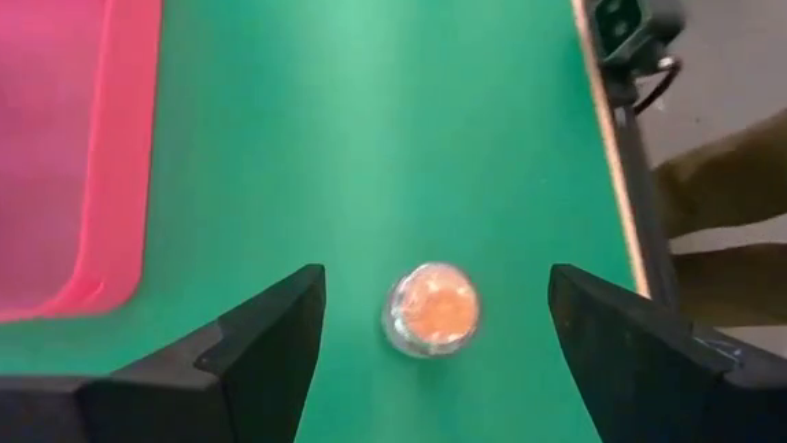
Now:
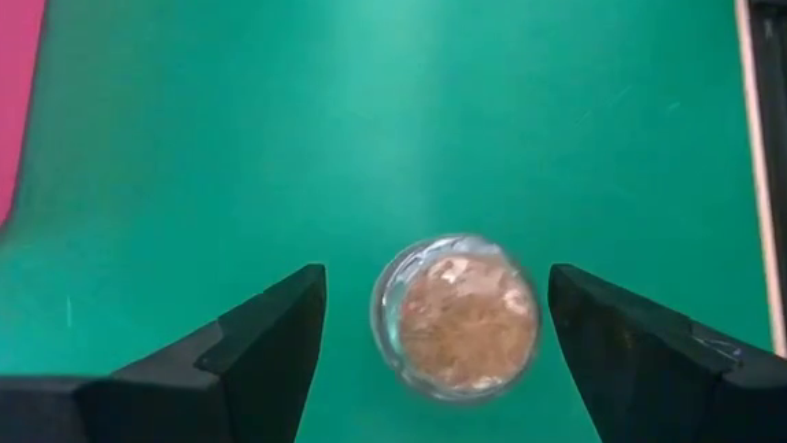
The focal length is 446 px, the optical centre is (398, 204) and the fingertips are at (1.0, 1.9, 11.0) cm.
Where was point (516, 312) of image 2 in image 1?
[466, 297]
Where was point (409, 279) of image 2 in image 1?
[405, 289]
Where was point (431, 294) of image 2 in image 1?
[418, 295]
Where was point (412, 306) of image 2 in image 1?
[409, 300]
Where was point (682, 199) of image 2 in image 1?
[576, 236]
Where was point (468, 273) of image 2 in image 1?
[438, 280]
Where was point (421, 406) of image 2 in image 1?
[419, 379]
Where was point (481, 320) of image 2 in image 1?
[448, 304]
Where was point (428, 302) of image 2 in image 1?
[417, 299]
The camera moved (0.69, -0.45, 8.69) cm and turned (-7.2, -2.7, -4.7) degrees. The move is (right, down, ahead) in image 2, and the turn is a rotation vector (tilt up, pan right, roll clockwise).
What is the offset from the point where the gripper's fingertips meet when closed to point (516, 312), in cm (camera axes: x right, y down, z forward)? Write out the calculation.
Match in image 1: (466, 297)
Lens distortion: small
With the camera's turn undone = (466, 297) rotated by (7.2, 2.7, 4.7) degrees = (481, 246)
Shift in y = 246 - 312 = -66 px
Pixels from centre = 246 - 204 = 42 px
Depth = (focal length * move down - pixels from centre * move ahead) / shift = (446 * (-0.45) - 42 * 8.69) / (-66) = (-200.7 - 364.98) / (-66) = -565.68 / (-66) = 8.6 cm
Right of the camera = (x - centre x) * depth / focal length = (516 - 398) * 8.6 / 446 = 2.3 cm
Down from the camera = (y - centre y) * depth / focal length = (312 - 204) * 8.6 / 446 = 2.1 cm
Offset = (right, down, depth) - fingertips = (2.3, 2.1, 8.6) - (1.0, 1.9, 11.0) = (1.3, 0.2, -2.4) cm
Would closing now pinch that exact spot? yes
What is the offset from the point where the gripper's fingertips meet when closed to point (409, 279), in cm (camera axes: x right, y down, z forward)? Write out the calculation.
Match in image 1: (405, 289)
Lens distortion: small
With the camera's turn undone = (405, 289) rotated by (7.2, 2.7, 4.7) degrees = (421, 233)
Shift in y = 233 - 279 = -46 px
Pixels from centre = 233 - 204 = 29 px
Depth = (focal length * move down - pixels from centre * move ahead) / shift = (446 * (-0.45) - 29 * 8.69) / (-46) = (-200.7 - 252.01) / (-46) = -452.71 / (-46) = 9.8 cm
Right of the camera = (x - centre x) * depth / focal length = (409 - 398) * 9.8 / 446 = 0.2 cm
Down from the camera = (y - centre y) * depth / focal length = (279 - 204) * 9.8 / 446 = 1.6 cm
Offset = (right, down, depth) - fingertips = (0.2, 1.6, 9.8) - (1.0, 1.9, 11.0) = (-0.8, -0.3, -1.2) cm
Would closing now pinch that exact spot? yes
